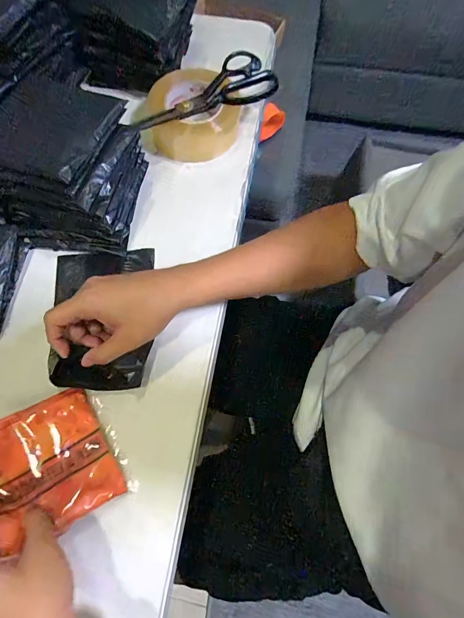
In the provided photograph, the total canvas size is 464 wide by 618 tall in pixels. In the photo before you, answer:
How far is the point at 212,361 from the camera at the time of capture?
41.7cm

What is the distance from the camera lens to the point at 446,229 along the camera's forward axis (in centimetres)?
30.9

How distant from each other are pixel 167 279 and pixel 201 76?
333 mm

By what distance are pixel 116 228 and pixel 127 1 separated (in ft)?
0.956

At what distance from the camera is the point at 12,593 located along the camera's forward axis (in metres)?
0.243

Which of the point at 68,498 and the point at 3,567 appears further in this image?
the point at 68,498

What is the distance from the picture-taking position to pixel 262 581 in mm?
527

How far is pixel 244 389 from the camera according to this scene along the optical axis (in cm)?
64.7

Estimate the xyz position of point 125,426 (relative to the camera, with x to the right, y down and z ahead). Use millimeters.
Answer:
(-125, 132, 370)

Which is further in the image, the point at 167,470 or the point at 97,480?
the point at 167,470

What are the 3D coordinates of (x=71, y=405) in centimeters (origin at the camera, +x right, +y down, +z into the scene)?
(-18.4, 10.8, 36.0)

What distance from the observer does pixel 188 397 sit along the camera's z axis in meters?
0.400

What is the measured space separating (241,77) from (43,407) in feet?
1.635

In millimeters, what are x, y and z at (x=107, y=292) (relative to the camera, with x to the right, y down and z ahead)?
(-126, -16, 319)

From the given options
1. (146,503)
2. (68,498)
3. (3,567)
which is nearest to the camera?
(3,567)

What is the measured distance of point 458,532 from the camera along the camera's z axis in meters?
0.267

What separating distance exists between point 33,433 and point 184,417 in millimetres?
165

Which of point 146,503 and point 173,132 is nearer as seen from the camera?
point 146,503

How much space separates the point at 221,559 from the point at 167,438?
0.279 meters

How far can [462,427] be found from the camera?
0.912ft

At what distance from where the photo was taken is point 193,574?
0.526 metres

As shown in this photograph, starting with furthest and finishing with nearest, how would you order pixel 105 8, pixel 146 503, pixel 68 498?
pixel 105 8, pixel 146 503, pixel 68 498

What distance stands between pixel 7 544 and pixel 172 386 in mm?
209
